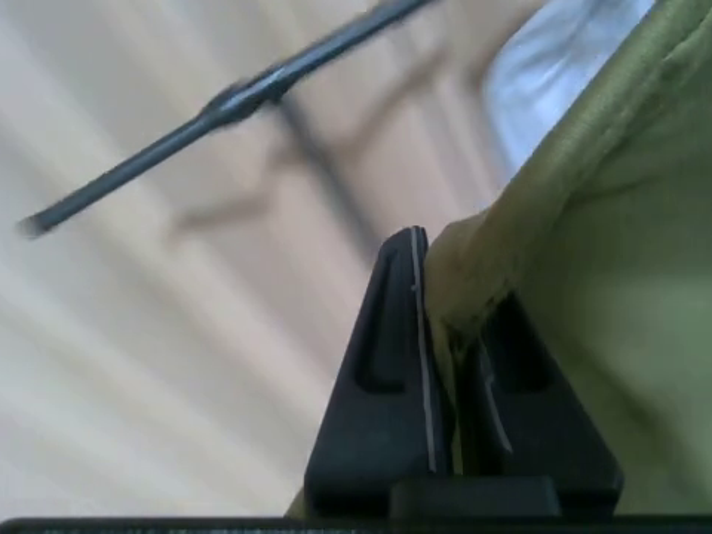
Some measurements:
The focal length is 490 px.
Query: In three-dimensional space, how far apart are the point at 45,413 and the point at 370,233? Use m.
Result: Approximately 0.660 m.
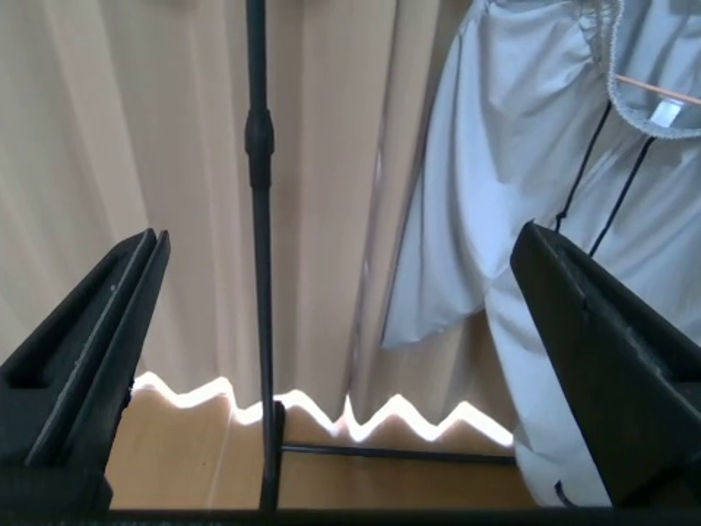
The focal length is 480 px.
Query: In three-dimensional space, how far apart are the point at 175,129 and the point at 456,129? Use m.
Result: Approximately 0.431 m.
